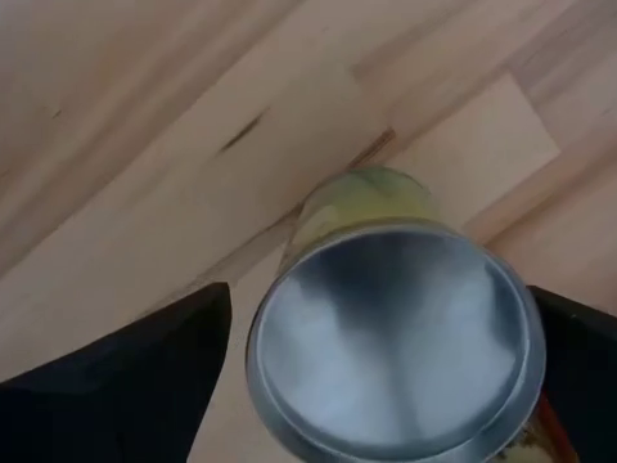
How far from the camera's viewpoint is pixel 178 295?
19.3cm

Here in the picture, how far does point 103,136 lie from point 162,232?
0.044m

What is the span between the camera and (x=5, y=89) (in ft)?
0.561

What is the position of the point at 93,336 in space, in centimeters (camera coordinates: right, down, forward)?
(-10.0, 4.9, 20.2)

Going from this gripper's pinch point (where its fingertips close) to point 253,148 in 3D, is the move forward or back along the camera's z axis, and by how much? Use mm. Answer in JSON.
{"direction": "forward", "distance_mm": 63}

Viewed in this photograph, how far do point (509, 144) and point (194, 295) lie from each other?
13.6cm

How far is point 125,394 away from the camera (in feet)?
0.212

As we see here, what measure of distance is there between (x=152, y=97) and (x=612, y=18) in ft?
0.588

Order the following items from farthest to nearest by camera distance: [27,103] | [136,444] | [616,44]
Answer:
[27,103] > [616,44] > [136,444]

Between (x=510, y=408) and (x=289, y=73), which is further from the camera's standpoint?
(x=289, y=73)

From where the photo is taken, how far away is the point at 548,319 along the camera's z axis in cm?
8.8

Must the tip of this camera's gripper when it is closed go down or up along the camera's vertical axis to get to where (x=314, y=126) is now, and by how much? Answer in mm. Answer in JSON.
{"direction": "up", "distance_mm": 62}

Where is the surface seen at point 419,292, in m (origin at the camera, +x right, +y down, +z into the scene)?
(0.023, 0.012, 0.083)

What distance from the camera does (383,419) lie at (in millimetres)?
89

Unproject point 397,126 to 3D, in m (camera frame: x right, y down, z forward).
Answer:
(0.036, -0.042, 0.165)

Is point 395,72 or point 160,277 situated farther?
point 160,277

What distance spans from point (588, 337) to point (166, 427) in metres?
0.081

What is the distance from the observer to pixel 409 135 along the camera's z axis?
0.166 metres

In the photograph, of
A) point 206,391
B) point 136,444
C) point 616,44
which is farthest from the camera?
point 616,44

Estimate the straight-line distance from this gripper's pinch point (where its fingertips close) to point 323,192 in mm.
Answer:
61

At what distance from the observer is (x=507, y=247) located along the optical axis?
0.578ft

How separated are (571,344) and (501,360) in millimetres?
14

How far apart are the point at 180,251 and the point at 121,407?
5.01 inches

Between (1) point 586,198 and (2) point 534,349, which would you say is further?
(1) point 586,198

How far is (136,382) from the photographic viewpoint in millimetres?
67

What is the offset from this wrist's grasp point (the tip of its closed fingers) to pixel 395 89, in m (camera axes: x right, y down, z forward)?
(0.015, -0.076, 0.053)

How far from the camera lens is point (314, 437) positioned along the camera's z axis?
0.090 m
